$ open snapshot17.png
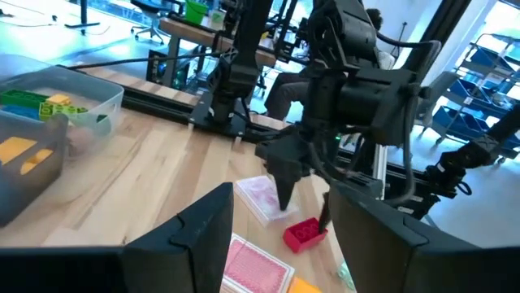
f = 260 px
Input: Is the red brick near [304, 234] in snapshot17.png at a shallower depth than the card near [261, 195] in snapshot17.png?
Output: yes
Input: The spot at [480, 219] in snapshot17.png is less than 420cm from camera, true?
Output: yes
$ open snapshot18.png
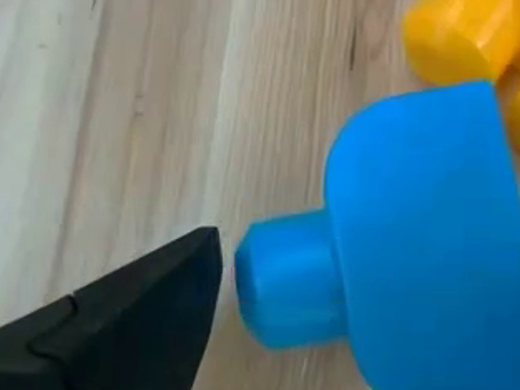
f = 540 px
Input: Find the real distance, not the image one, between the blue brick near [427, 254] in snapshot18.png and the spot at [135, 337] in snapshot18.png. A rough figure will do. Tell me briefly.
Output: Straight line: 5cm.
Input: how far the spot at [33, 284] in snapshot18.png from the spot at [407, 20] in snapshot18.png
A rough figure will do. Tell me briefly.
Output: Looks like 11cm.
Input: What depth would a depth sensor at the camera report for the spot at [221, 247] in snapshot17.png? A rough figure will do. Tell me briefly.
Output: Roughly 8cm.
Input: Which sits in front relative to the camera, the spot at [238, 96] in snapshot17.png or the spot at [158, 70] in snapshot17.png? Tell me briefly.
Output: Should be the spot at [238, 96] in snapshot17.png.
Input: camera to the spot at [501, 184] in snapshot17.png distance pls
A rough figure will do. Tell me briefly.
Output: Maybe 368cm.
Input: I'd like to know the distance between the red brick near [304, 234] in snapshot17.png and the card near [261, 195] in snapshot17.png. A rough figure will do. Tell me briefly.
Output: approx 10cm
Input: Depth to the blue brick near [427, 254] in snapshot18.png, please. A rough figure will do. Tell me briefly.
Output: Somewhere near 10cm.
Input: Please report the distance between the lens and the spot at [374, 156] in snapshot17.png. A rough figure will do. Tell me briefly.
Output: Roughly 61cm from the viewpoint.
